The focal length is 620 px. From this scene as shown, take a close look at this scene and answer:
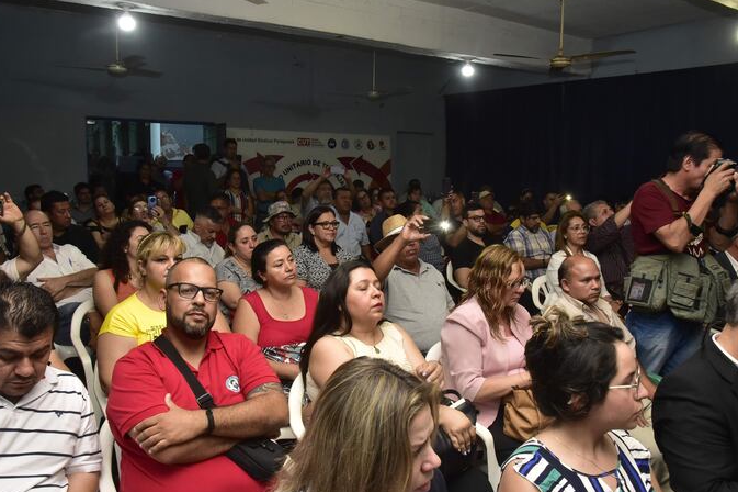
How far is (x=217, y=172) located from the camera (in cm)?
906

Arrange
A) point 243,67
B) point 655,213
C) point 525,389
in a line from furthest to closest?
point 243,67 → point 655,213 → point 525,389

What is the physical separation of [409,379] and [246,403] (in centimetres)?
88

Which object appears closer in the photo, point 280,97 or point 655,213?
point 655,213

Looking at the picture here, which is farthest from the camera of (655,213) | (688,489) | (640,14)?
(640,14)

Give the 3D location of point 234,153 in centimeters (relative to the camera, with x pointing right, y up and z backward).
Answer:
(-200, 137, -917)

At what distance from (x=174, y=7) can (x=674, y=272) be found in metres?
4.55

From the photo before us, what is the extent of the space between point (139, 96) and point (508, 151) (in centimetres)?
614

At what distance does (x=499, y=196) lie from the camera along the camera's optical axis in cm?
1116

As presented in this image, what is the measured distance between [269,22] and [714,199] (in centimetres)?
441

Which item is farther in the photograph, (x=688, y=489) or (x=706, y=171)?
(x=706, y=171)

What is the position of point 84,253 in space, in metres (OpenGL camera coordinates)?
(-2.23, -0.06, -4.85)

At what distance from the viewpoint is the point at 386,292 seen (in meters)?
3.57

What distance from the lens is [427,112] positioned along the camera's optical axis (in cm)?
1197

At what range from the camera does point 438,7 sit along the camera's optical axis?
713cm

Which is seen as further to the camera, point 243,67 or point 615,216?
point 243,67

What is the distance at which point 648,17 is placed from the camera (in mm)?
8019

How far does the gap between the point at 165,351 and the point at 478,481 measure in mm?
1145

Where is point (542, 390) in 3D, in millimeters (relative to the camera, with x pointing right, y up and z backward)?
(440, -367, -1563)

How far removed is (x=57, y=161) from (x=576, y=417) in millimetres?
8763

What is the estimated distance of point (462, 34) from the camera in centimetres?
742

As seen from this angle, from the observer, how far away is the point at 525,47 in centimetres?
823

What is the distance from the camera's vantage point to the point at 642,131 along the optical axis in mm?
9041
